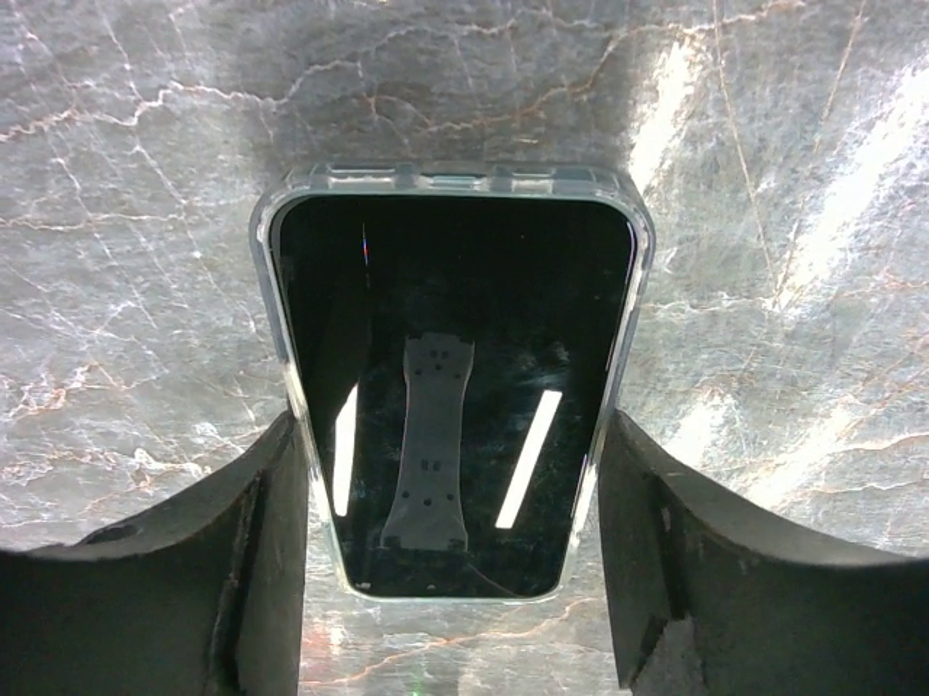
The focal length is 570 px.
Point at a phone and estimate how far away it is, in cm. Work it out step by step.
Location: (453, 303)
Endpoints: (284, 379), (618, 383)
Apparent span = √((618 − 284)² + (383 − 379)²) = 334 px
Real span ≈ 7.3 cm
Depth = focal length × real span / apparent span = 570 × 7.3 / 334 = 12.5 cm
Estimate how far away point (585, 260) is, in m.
0.107
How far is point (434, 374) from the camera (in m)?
0.125
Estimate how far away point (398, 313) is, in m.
0.116
